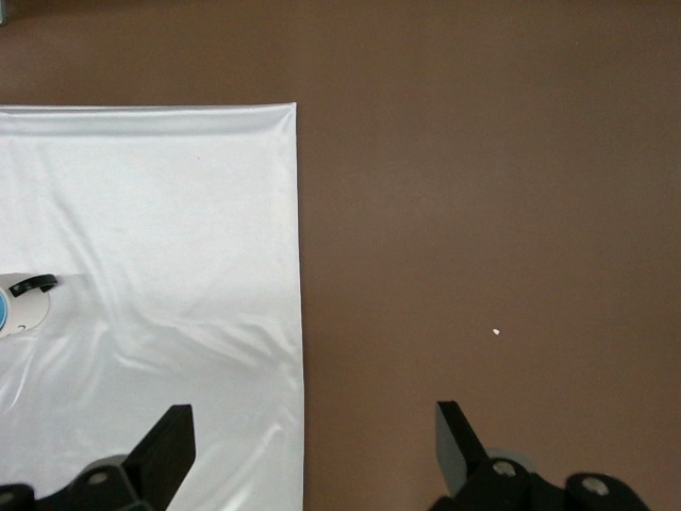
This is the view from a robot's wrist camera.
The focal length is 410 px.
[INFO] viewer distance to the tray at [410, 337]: Not in frame
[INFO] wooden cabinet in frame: No
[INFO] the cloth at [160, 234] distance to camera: 62.3 centimetres
